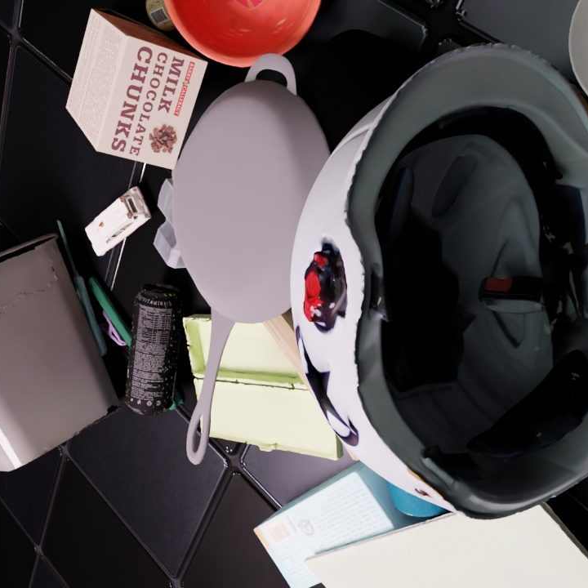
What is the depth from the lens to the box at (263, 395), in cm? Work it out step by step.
Opposite edges: (185, 317), (342, 456)
True size across the line of sight ≈ 20.7 cm
Size in the image = √((342 - 185)² + (456 - 317)²) = 210 px
Focal length ≈ 750 px
Depth = focal length × true size / size in the image = 750 × 20.7 / 210 = 73.9 cm
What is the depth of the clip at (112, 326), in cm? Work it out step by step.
Opposite edges: (103, 309), (127, 346)
True size across the line of sight ≈ 5.3 cm
Size in the image = √((127 - 103)² + (346 - 309)²) = 44 px
Depth = focal length × true size / size in the image = 750 × 5.3 / 44 = 90.3 cm
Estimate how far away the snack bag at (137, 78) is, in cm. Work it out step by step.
Opposite edges: (152, 28), (113, 155)
True size across the line of sight ≈ 12.4 cm
Size in the image = √((152 - 113)² + (155 - 28)²) = 133 px
Depth = focal length × true size / size in the image = 750 × 12.4 / 133 = 69.9 cm
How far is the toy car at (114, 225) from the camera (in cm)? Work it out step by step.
Opposite edges: (90, 242), (144, 198)
True size across the line of sight ≈ 7.6 cm
Size in the image = √((144 - 90)² + (242 - 198)²) = 70 px
Depth = focal length × true size / size in the image = 750 × 7.6 / 70 = 81.4 cm
